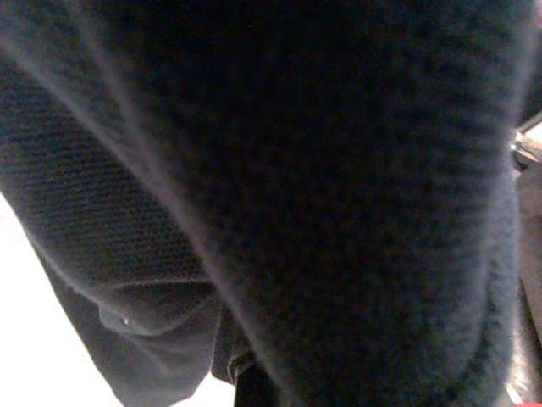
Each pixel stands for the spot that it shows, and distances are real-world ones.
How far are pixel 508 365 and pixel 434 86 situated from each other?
6.0 centimetres

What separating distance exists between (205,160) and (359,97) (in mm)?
33

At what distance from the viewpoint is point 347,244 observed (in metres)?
0.069

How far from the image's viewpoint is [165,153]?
7.0 centimetres

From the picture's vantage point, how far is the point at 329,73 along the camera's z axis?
6.6cm

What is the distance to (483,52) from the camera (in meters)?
0.066

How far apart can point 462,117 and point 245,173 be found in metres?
0.045

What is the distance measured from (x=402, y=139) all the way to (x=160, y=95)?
0.048 metres

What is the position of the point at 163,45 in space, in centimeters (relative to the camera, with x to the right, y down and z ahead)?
(-2.1, -3.0, 6.6)

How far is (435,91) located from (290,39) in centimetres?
3.0

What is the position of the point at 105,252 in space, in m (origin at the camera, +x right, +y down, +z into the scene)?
(-0.033, 0.010, 0.067)

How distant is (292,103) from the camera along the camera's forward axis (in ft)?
0.218

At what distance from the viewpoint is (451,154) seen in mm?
68

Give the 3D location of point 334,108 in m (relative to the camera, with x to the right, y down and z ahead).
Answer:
(0.012, -0.018, 0.066)

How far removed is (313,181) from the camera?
68mm

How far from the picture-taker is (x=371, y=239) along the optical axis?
0.069 metres

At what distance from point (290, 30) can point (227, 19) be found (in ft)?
0.039

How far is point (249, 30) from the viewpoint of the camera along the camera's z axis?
6.5cm
